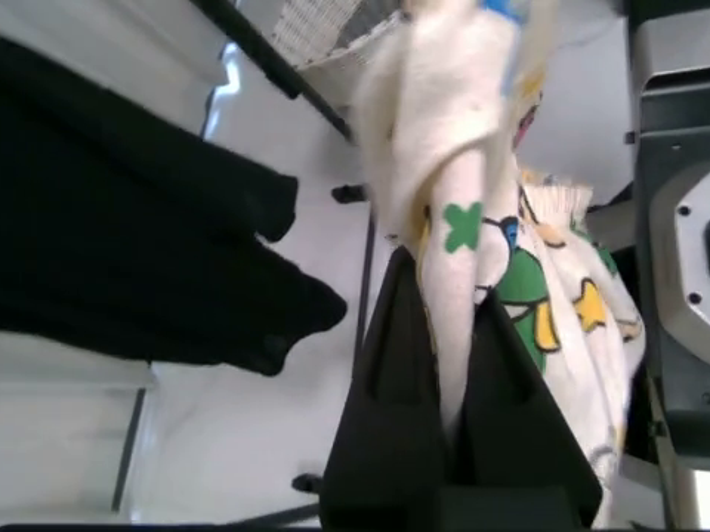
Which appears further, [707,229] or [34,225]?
[34,225]

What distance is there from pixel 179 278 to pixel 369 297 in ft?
2.149

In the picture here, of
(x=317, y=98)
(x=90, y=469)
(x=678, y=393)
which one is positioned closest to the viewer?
(x=678, y=393)

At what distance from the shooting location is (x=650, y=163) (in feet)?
1.128

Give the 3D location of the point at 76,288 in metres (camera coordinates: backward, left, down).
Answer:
(-0.523, 0.290, 0.024)

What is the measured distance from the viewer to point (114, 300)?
559 millimetres

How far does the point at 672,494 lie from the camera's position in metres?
0.273

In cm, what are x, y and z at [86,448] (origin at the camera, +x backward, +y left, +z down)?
(-135.8, 72.7, 49.8)

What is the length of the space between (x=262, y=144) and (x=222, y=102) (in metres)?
0.311

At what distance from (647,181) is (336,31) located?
871 millimetres

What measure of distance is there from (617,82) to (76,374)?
1.510 metres

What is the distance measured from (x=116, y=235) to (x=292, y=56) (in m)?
0.636

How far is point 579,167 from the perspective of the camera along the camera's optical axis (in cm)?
102.2

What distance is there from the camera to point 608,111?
1.021 m

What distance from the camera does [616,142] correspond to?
992 mm

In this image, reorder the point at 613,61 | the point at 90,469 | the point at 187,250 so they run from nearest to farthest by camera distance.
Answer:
the point at 187,250 → the point at 613,61 → the point at 90,469

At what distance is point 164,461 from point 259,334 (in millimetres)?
844

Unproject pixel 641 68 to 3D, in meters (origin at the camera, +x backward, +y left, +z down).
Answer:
(-0.343, -0.214, -0.148)

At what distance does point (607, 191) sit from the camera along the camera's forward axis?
0.963m

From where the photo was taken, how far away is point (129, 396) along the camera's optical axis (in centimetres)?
144.7

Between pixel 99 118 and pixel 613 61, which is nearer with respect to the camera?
pixel 99 118

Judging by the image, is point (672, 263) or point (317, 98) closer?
point (672, 263)

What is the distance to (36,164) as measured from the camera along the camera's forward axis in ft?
1.337
